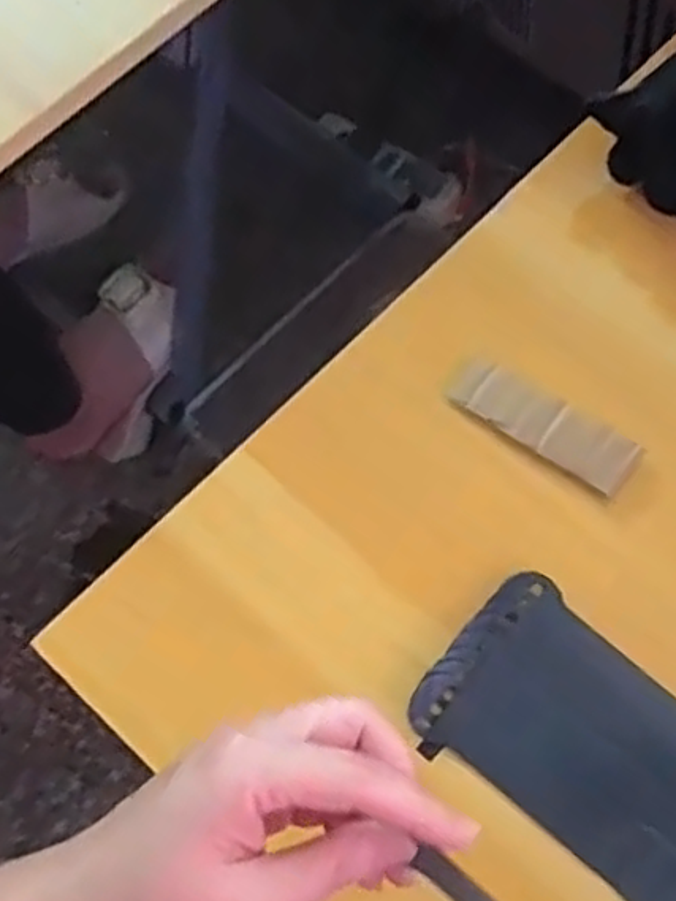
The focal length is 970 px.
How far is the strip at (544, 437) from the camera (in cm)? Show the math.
Endpoints: (460, 372), (629, 476)
Actual span ≈ 8.6 cm
Apparent span = √((629 - 460)² + (476 - 372)²) = 198 px
Distance = focal length · actual span / apparent span = 970 · 8.6 / 198 = 42.1 cm
